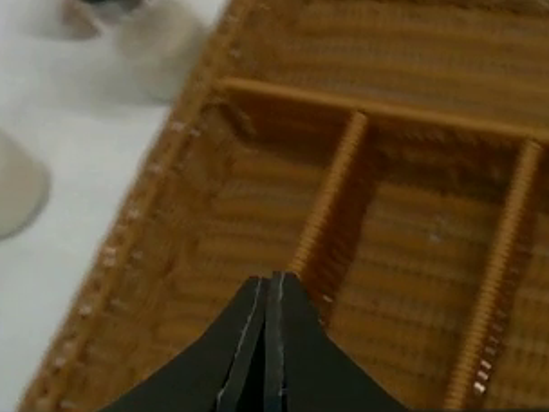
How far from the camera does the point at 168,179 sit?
1.238ft

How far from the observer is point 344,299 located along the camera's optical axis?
0.360 m

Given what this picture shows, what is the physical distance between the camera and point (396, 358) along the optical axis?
338 millimetres

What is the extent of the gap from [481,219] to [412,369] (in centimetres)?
8.3

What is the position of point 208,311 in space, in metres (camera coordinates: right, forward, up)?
(-0.035, 0.382, -0.056)

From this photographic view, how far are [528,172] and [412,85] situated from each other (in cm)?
12.0

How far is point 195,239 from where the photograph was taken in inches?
15.82

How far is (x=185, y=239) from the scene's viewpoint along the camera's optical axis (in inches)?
15.60

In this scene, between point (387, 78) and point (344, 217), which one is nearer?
point (344, 217)

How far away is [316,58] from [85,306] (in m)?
0.202

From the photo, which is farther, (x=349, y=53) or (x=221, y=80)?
(x=349, y=53)

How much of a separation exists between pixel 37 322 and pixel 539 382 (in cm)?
28.8

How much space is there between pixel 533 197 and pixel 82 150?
301 millimetres

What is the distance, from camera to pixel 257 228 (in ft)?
1.298

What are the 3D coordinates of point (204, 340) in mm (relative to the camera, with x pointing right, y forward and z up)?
(-10, 106, -20)

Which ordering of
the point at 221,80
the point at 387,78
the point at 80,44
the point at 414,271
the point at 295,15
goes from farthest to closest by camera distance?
the point at 80,44 → the point at 295,15 → the point at 387,78 → the point at 221,80 → the point at 414,271

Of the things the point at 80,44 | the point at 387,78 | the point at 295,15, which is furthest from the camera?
the point at 80,44

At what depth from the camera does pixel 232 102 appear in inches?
15.53

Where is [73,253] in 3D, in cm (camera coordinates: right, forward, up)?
(-12.6, 44.8, -3.0)

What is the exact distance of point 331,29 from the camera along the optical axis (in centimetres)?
44.2

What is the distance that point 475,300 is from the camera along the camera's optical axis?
0.336 m

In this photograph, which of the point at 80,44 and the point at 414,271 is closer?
the point at 414,271

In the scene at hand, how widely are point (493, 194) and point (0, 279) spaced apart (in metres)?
0.309
